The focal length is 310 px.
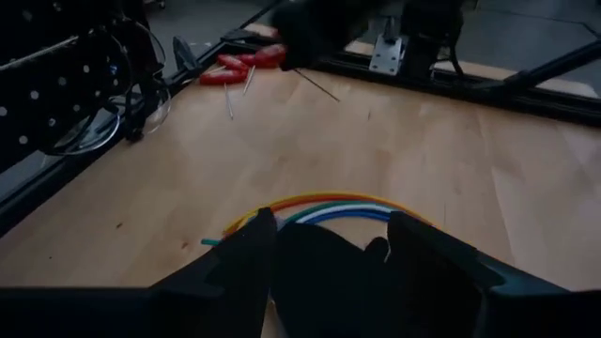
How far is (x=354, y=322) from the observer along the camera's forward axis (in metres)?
0.207

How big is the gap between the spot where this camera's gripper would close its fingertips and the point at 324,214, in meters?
0.213

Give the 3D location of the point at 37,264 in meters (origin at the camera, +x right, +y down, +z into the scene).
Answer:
(-0.233, 0.081, 0.264)

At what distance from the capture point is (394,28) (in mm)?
648

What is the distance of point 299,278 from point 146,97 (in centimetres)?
35.3

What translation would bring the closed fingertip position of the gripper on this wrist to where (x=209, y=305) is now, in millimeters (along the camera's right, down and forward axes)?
(-26, 4, -57)

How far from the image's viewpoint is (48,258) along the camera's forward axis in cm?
26.8

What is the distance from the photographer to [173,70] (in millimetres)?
502

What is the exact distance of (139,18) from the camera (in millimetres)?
391

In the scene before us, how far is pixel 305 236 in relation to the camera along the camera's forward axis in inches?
10.03

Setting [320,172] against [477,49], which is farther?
[477,49]

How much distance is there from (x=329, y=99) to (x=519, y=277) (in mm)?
465

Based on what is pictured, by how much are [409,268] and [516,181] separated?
38.8 cm

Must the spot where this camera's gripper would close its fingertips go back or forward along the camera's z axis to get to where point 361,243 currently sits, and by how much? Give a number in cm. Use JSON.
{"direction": "forward", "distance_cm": 19.4}

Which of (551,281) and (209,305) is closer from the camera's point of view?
(209,305)

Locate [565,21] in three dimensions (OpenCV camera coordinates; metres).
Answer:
(2.971, -1.700, 3.398)

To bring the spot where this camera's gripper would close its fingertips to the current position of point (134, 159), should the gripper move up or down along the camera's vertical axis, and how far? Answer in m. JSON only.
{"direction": "up", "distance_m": 0.034}

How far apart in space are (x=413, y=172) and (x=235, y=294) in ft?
1.183

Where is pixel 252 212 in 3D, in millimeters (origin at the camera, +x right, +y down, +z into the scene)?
(-53, 43, 322)

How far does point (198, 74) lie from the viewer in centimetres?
51.7

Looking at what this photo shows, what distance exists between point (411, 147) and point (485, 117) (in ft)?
0.573

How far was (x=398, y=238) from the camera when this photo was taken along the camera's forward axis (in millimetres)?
95

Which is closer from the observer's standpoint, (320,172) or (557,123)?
(320,172)

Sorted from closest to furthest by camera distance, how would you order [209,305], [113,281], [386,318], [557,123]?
1. [209,305]
2. [386,318]
3. [113,281]
4. [557,123]

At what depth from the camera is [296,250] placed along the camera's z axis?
245 mm

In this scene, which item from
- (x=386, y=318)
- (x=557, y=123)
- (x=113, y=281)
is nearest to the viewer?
(x=386, y=318)

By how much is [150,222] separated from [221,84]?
11.26 inches
